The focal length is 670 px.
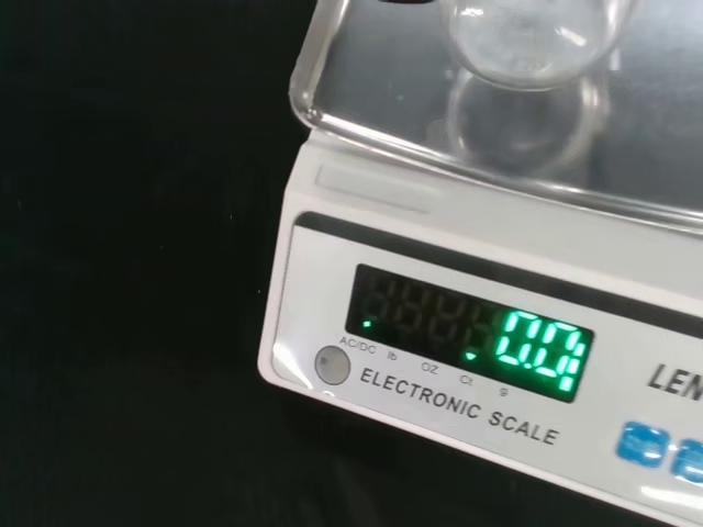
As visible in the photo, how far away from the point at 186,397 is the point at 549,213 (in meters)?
0.158

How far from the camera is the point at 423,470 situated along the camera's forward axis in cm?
24.6

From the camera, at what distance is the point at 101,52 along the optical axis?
1.051ft

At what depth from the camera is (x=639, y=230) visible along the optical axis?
203 millimetres

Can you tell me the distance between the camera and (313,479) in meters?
0.253

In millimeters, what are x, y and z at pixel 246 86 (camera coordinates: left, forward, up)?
(48, 301, 80)

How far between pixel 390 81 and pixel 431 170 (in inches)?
1.23

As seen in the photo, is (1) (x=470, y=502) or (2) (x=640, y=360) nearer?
(2) (x=640, y=360)

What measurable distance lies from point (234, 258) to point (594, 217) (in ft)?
0.479

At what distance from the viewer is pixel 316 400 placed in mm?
260

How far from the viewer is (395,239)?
220 mm

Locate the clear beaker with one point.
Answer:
(526, 42)

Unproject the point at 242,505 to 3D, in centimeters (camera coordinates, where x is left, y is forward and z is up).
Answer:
(4.2, 25.5, -9.1)

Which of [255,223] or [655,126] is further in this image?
[255,223]

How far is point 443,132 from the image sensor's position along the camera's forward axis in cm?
21.1

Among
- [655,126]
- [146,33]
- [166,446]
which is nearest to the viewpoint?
[655,126]

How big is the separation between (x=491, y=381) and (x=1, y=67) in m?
0.277

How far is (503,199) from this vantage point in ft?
0.698
